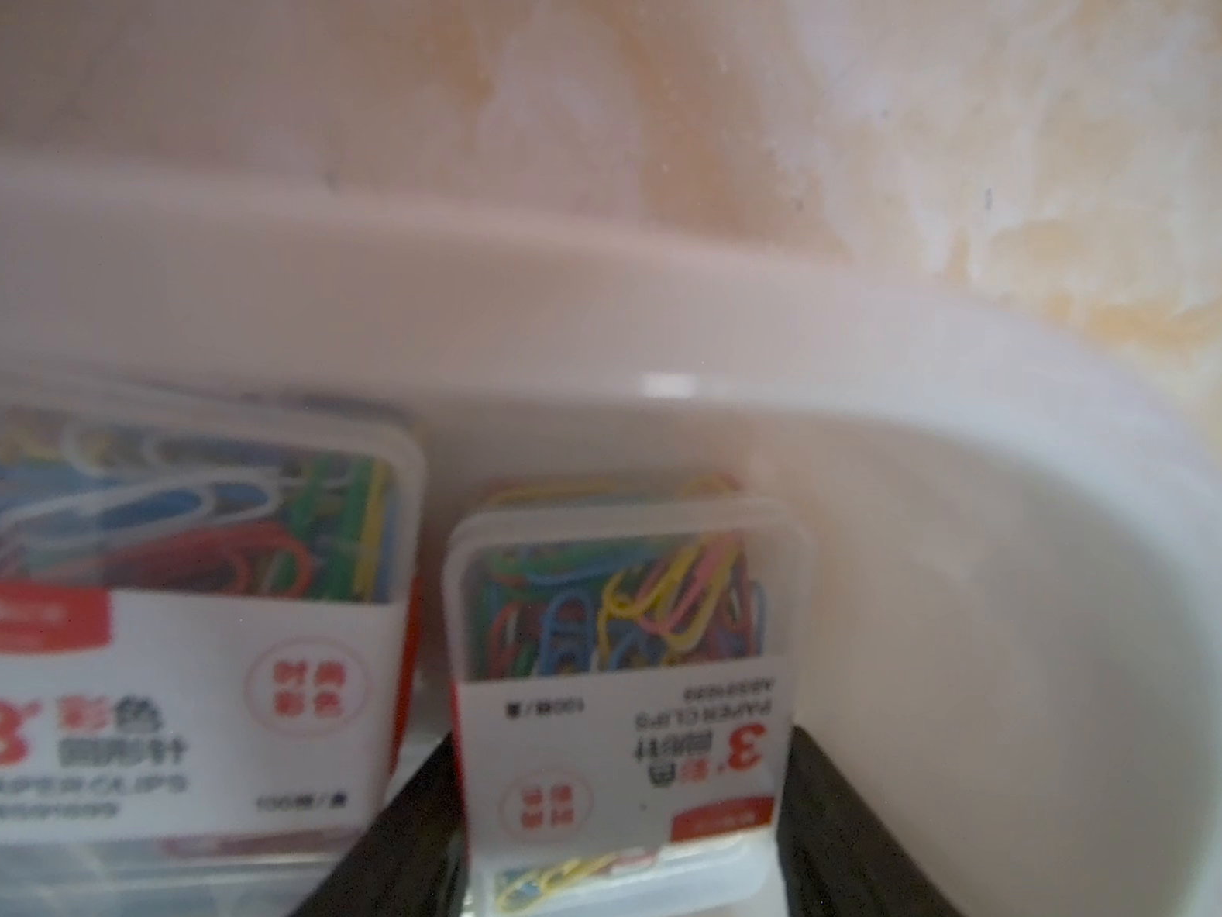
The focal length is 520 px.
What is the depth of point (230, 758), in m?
0.065
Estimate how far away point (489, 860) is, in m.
0.079
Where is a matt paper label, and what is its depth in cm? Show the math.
Position in the image: (109, 715)
Edge pixels: (134, 838), (147, 591)
Size in pixels = √((147 − 134)² + (838 − 591)²) = 247 px
Physical size ≈ 3.1 cm
Depth = focal length × physical size / size in pixels = 520 × 3.1 / 247 = 6.5 cm
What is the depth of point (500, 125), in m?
0.073
